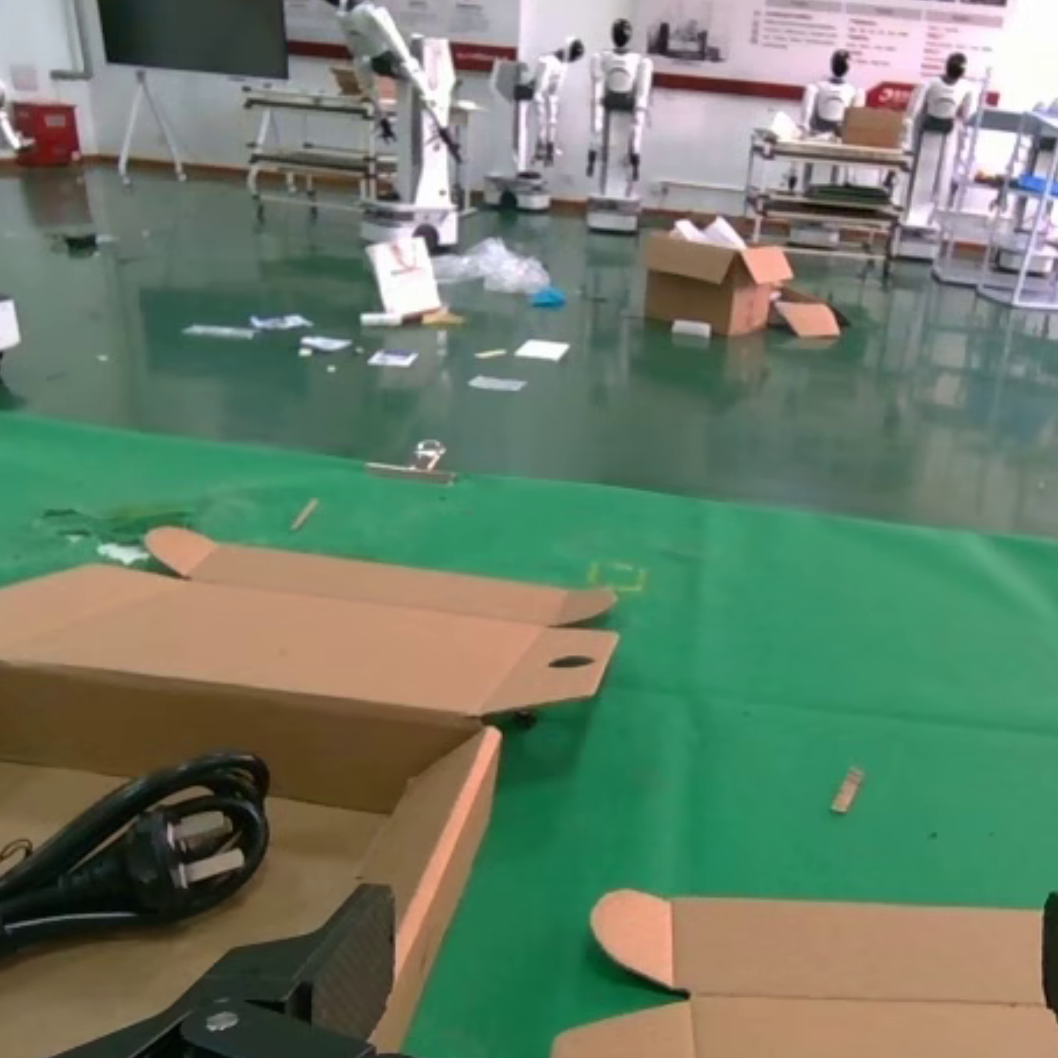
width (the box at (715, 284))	35.1 centimetres
